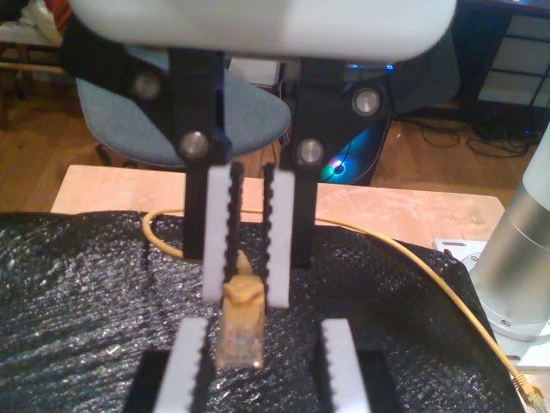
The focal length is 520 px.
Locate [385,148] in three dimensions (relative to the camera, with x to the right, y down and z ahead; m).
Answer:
(0.556, -0.315, 2.667)

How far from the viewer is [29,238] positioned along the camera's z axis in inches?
18.88

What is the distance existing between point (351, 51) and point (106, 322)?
0.36 meters

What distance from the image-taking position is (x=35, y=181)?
2.03 m

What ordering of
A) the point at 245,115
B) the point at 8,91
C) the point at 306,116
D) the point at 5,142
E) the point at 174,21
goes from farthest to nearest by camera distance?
1. the point at 8,91
2. the point at 5,142
3. the point at 245,115
4. the point at 306,116
5. the point at 174,21

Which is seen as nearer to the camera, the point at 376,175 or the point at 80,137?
the point at 80,137

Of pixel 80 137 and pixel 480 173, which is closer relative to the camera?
pixel 80 137

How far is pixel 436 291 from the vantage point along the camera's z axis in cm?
49.9

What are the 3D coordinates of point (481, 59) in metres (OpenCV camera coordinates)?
(1.083, -0.793, 2.787)

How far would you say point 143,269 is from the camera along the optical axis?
46.9 cm

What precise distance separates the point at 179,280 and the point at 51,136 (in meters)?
2.04

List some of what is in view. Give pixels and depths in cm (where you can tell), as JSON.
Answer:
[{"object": "plug", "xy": [240, 340]}, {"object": "office chair", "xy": [248, 113], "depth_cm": 148.3}]

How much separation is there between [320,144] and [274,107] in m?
1.42

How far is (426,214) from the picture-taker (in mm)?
740

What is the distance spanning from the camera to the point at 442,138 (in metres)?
2.83

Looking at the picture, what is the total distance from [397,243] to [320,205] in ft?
0.68

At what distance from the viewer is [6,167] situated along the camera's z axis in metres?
2.08

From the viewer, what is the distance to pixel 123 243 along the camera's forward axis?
0.49 m
